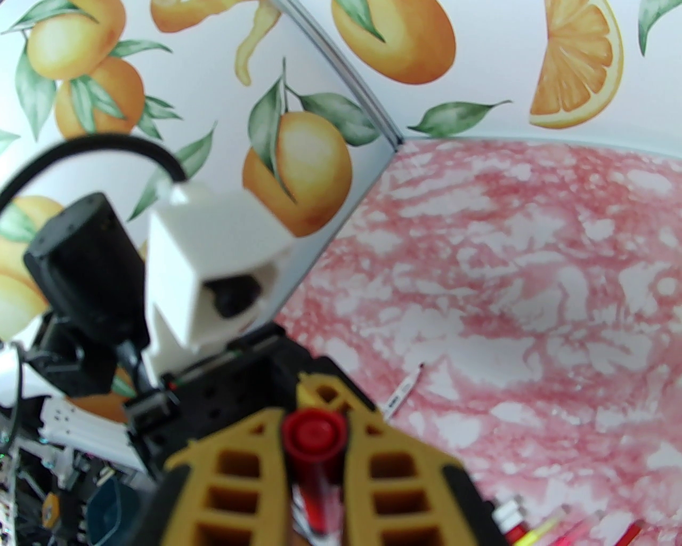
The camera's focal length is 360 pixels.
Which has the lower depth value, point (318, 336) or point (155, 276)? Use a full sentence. In the comparison between point (318, 336) and point (155, 276), the closer to the camera is point (155, 276).
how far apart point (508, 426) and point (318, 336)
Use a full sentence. From point (508, 426) to point (318, 336) it is 35.4 cm.
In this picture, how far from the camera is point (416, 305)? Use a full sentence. Point (416, 305) appears at a camera distance of 50.2 cm.
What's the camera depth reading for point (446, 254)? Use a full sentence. From the viewpoint of this photo, point (446, 254) is 52.3 cm away.
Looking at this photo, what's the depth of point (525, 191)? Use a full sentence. In this image, the depth of point (525, 191) is roughly 48.4 cm.
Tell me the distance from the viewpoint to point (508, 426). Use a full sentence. The image puts point (508, 426) at a depth of 31.0 cm.
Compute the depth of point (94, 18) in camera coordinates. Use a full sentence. The depth of point (94, 18) is 43.5 cm.
